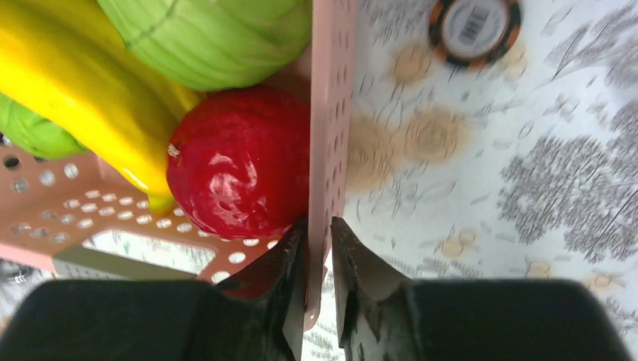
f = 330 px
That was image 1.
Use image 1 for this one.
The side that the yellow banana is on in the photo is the left.
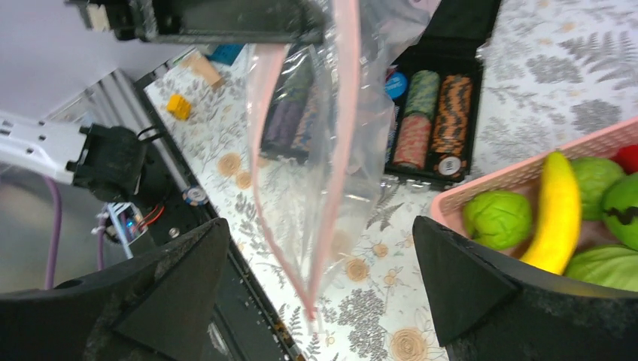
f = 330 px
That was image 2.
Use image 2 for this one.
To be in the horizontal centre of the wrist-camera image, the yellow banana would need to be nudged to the left.
